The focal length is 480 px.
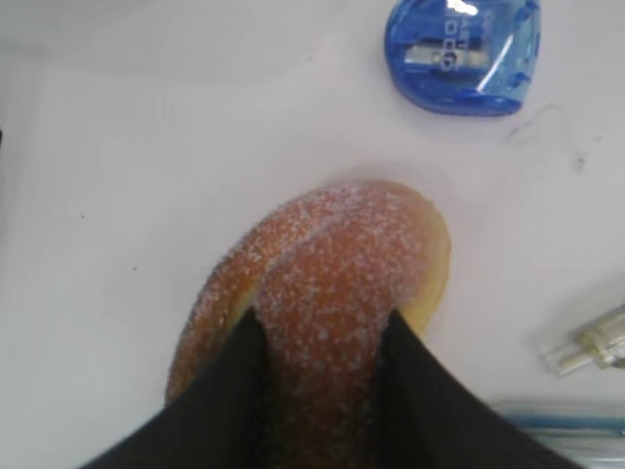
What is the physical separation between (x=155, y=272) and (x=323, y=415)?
93 millimetres

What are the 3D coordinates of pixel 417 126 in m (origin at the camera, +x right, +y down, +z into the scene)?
(0.030, -0.027, 0.141)

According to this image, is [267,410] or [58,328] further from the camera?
[58,328]

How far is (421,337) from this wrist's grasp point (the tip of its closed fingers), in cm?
3.9

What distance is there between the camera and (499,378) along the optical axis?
14.2cm

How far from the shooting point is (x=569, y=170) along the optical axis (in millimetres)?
133

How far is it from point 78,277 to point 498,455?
15.2cm

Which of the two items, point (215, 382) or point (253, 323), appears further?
point (253, 323)

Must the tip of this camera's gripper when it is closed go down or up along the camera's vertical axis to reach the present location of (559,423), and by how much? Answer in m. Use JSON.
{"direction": "down", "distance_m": 0.025}

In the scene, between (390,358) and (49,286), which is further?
(49,286)

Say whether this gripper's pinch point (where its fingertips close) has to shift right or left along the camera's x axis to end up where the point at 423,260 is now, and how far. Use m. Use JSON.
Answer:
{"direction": "right", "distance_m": 0.025}

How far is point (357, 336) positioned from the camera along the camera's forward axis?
97 millimetres

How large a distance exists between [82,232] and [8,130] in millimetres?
46

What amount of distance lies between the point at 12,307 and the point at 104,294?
0.040m

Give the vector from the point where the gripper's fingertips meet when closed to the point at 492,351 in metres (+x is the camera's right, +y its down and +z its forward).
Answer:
(0.050, 0.007, 0.021)

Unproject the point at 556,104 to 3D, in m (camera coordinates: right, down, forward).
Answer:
(0.066, -0.031, 0.132)

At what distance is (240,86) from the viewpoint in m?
0.152

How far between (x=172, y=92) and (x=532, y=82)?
109 mm

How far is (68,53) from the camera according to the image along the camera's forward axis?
164 mm

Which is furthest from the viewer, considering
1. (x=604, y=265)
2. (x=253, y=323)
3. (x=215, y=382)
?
(x=604, y=265)

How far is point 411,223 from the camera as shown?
0.121 m

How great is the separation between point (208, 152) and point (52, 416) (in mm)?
115

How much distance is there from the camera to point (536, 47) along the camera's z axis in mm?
121

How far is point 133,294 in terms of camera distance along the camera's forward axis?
0.167 meters

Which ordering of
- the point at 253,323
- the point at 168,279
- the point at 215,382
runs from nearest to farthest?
the point at 215,382
the point at 253,323
the point at 168,279

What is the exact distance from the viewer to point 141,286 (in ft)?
0.544

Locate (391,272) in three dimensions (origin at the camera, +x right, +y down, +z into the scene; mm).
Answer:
(17, 12, 108)
